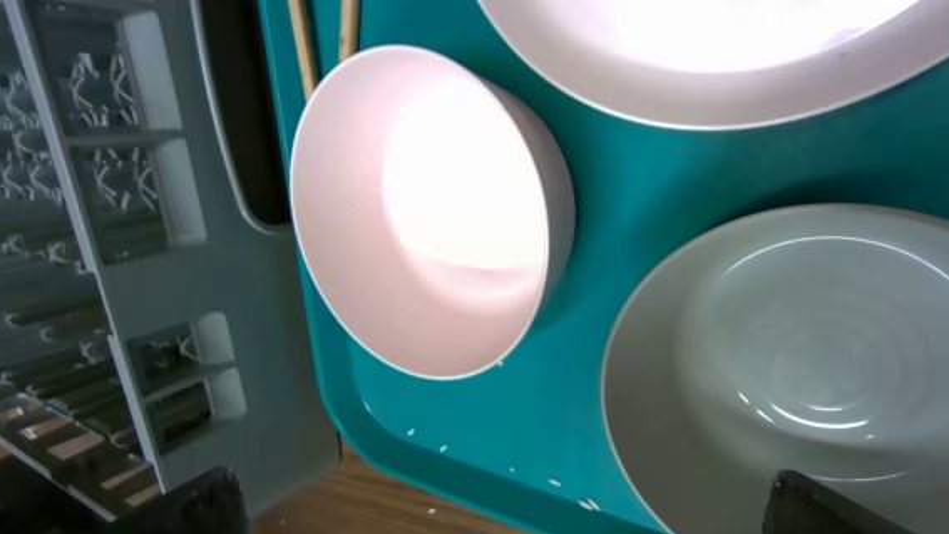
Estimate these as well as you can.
gap between jaw tips and the teal tray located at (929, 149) in centimeters? 15.1
